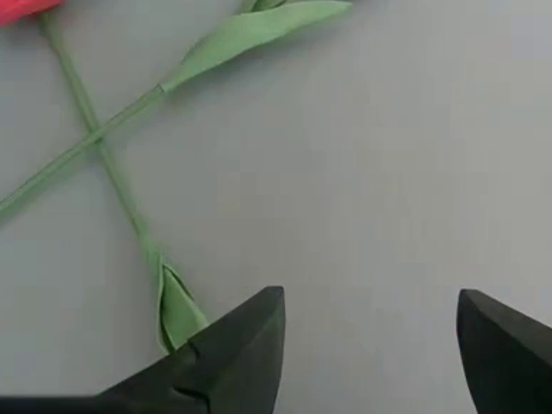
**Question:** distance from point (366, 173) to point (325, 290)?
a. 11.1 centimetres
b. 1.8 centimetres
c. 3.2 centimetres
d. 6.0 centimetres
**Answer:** d. 6.0 centimetres

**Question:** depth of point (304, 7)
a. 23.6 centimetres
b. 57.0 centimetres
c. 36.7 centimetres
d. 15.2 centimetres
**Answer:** a. 23.6 centimetres

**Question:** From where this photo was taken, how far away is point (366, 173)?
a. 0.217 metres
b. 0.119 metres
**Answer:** a. 0.217 metres

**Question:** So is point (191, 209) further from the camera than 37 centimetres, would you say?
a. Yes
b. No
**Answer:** b. No

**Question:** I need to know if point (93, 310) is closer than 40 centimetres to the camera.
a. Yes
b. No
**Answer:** a. Yes

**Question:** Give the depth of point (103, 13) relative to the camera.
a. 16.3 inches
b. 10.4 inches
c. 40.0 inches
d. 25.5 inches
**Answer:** b. 10.4 inches

